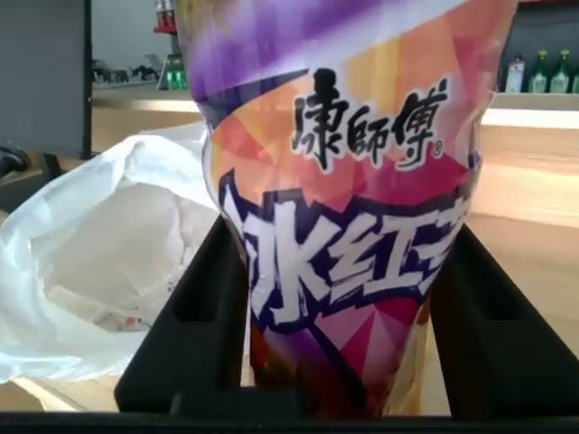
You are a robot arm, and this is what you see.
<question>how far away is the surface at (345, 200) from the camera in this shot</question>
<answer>I'd say 6.6 cm.</answer>
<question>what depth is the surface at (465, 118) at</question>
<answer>6.4 cm or so.</answer>
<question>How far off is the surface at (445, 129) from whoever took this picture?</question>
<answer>The depth is 6.3 cm.</answer>
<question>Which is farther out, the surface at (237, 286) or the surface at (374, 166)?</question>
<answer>The surface at (237, 286) is further.</answer>
